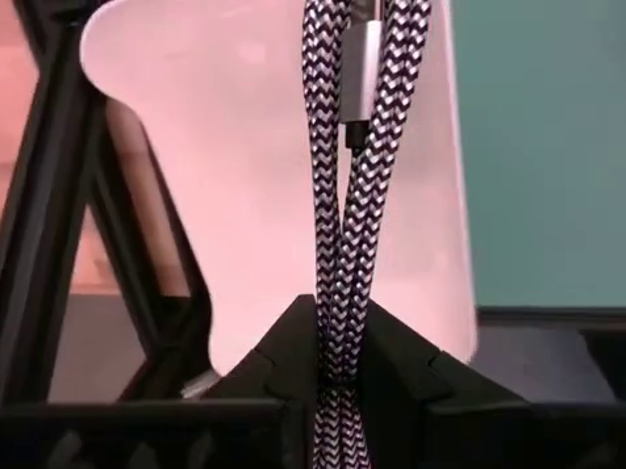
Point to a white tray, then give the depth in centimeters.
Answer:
(225, 168), 23.5 centimeters

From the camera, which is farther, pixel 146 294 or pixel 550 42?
pixel 146 294

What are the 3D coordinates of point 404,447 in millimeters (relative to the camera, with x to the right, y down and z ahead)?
(13, 31, 62)

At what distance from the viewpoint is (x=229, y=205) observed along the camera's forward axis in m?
0.239

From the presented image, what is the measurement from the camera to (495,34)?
21.1cm

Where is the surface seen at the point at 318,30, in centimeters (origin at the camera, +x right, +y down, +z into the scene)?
(0.1, -3.9, 8.1)

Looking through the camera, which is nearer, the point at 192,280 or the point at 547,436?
the point at 547,436

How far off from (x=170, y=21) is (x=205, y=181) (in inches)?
3.13

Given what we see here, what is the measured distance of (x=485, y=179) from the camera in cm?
24.9

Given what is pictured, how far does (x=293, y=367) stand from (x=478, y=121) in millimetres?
207

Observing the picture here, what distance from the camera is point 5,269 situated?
0.146 m

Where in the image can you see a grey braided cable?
[326,159]

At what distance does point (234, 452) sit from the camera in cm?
3.5

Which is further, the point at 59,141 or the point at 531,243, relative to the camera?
the point at 531,243

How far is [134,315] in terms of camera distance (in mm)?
308

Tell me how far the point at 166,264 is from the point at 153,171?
7.1 centimetres

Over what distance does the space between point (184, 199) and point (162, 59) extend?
0.069 m

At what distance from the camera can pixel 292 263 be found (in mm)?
263

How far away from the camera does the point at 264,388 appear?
6.1 centimetres

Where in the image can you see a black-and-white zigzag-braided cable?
(362, 209)
